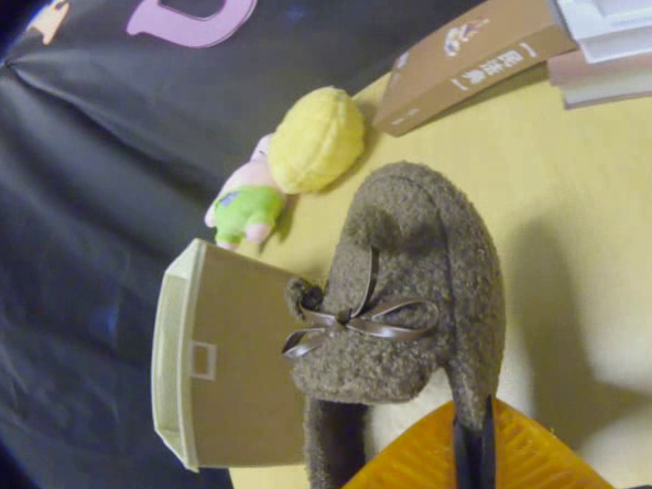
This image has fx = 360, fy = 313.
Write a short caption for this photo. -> A fuzzy brown item with a ribbon is held above a pale table, near a beige box and a plush toy.
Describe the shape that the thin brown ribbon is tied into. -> It is tied into a looped bow.
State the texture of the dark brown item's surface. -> Fuzzy, nubby fleece
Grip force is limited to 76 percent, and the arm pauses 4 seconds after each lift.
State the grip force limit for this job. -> The grip force limit is 76 percent.
Can you tell how far the storage box near (228, 362) is from the camera? No need to be exact. -> about 35cm
